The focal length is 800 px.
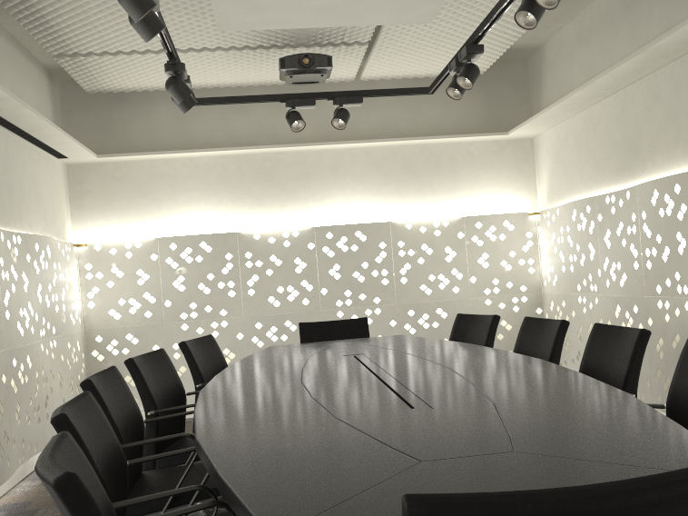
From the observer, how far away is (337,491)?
1.33 m

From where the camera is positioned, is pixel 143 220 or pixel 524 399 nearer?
pixel 524 399

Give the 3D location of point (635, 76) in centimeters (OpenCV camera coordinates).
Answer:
(167, -104, 458)

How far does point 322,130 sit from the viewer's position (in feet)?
21.1

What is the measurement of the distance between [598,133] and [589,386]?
137 inches

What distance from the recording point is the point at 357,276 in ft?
21.1

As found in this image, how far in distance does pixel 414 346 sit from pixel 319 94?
5.84 feet

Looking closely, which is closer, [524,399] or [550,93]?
[524,399]

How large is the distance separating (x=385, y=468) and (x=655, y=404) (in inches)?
50.2

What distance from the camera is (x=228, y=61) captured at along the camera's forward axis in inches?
213

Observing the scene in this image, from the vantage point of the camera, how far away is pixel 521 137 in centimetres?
652

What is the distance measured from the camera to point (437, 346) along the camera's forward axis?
367cm

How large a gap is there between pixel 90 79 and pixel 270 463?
15.4ft

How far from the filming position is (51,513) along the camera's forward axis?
3814mm

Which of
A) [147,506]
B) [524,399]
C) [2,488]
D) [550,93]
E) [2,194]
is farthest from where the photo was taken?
[550,93]

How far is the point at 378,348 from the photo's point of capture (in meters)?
3.81

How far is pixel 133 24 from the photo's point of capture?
283 cm

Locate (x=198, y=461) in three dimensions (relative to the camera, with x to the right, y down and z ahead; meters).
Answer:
(-0.57, 0.80, 3.16)

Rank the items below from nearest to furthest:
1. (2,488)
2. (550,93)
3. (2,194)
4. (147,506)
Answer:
(147,506) → (2,488) → (2,194) → (550,93)

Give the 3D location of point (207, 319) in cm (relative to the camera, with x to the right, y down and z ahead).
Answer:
(-104, 47, 620)

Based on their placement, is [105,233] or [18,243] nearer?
[18,243]

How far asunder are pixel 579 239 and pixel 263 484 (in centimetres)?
455

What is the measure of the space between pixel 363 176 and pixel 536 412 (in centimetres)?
471
